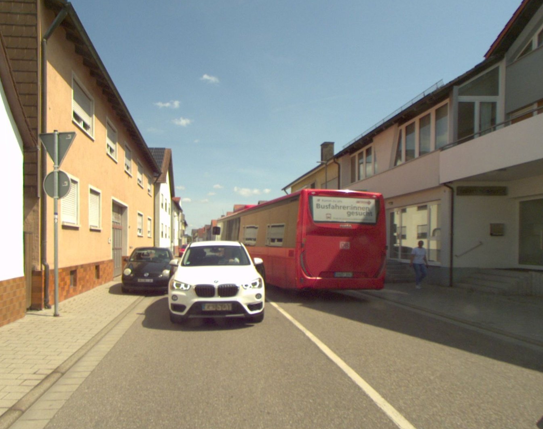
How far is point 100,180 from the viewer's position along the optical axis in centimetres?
1239

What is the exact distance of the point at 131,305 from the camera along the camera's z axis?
9.20m

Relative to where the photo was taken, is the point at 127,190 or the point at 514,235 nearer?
the point at 514,235

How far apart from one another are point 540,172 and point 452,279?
3945 millimetres

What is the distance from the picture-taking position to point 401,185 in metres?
16.2

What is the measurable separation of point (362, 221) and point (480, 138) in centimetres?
696

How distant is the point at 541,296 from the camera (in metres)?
11.3

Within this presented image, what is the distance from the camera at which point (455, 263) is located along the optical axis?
13.5 m

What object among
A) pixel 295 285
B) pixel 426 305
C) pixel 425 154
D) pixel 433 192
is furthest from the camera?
pixel 425 154

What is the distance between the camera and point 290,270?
32.5ft

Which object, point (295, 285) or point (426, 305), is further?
point (426, 305)

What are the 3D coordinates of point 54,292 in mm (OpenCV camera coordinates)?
(-5208, 1831, 7883)

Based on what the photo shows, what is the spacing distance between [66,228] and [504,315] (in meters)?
11.0

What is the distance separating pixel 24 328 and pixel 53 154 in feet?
11.4

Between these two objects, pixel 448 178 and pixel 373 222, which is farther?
pixel 448 178

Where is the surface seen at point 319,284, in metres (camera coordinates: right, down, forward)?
(1.07, 1.75, 9.34)

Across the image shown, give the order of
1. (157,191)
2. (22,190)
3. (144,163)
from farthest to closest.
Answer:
1. (157,191)
2. (144,163)
3. (22,190)

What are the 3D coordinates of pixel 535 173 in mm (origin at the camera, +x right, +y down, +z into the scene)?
(6905, -1030, 11514)

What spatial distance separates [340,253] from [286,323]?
270cm

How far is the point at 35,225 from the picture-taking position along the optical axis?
7.30 meters

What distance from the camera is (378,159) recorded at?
19.0m

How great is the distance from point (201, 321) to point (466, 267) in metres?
10.4

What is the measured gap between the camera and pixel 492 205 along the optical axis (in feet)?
45.5
